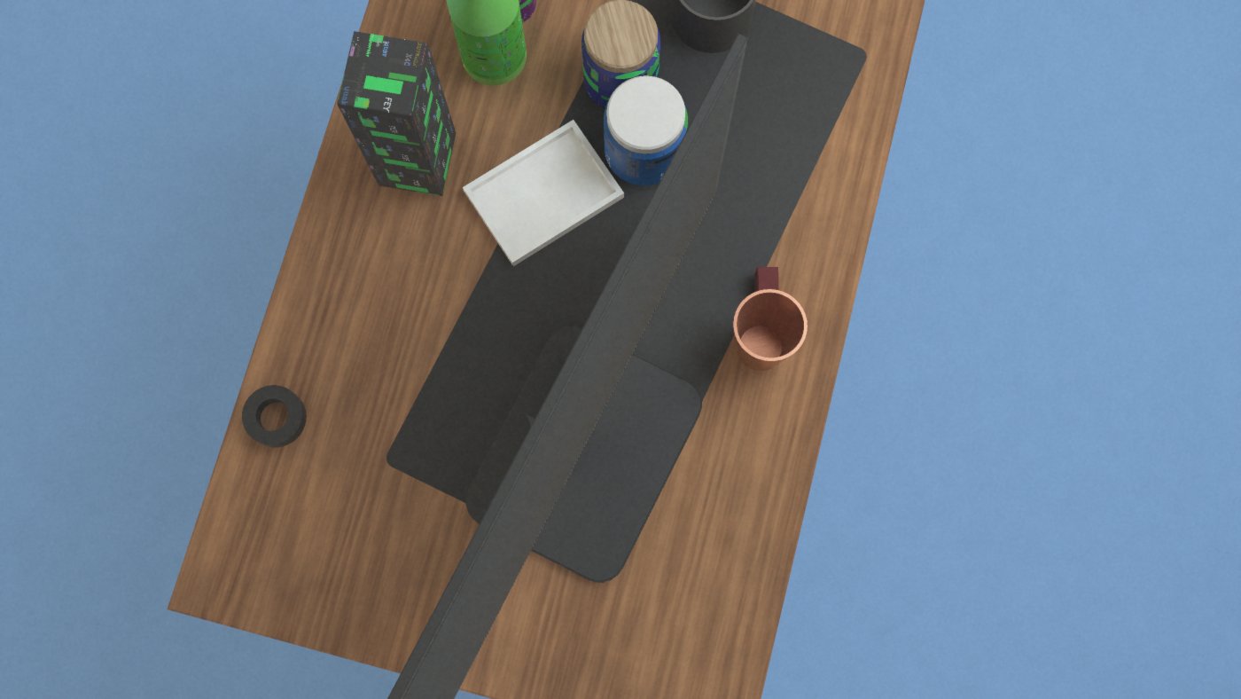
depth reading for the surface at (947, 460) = 7.0 feet
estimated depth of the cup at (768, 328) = 4.6 feet
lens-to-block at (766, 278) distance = 4.5 feet
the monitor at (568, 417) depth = 3.5 feet
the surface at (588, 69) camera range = 4.5 feet
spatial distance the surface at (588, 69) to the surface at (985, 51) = 3.7 feet
